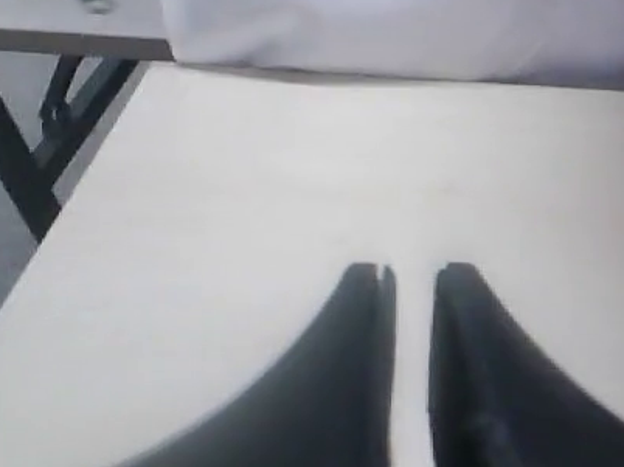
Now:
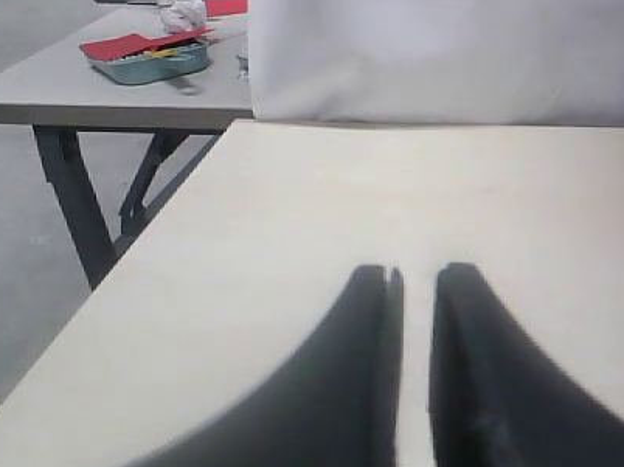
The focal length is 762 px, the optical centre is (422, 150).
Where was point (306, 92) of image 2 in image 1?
[236, 42]
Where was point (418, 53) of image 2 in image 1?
[370, 2]
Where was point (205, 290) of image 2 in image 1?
[118, 355]
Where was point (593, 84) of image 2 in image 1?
[580, 40]
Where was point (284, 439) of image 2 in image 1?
on the gripper
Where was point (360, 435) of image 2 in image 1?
on the gripper
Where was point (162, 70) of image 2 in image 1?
out of view
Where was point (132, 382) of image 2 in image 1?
out of view
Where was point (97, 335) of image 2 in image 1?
out of view
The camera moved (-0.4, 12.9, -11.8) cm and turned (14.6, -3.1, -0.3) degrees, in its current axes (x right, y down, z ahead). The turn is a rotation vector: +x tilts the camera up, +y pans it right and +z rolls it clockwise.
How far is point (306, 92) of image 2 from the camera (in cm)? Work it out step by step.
Match in image 1: (236, 42)
Lens distortion: small
With the camera's turn undone = (236, 42) rotated by (-14.6, 3.1, 0.3) degrees = (280, 237)
Parallax in y = 237 − 92 = 145 px
Pixels from centre = 237 − 150 = 87 px
Depth = (focal length × move down − pixels from centre × move ahead) ÷ parallax = (762 × 12.9 − 87 × (-11.8)) ÷ 145 = (9829.8 − (-1026.6)) ÷ 145 = 10856.4 ÷ 145 = 74.9 cm
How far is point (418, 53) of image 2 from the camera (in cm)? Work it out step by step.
Match in image 1: (370, 2)
Lens distortion: small
With the camera's turn undone = (370, 2) rotated by (-14.6, 3.1, 0.3) degrees = (412, 198)
Parallax in y = 198 − 53 = 145 px
Pixels from centre = 198 − 150 = 48 px
Depth = (focal length × move down − pixels from centre × move ahead) ÷ parallax = (762 × 12.9 − 48 × (-11.8)) ÷ 145 = (9829.8 − (-566.4)) ÷ 145 = 10396.2 ÷ 145 = 71.7 cm
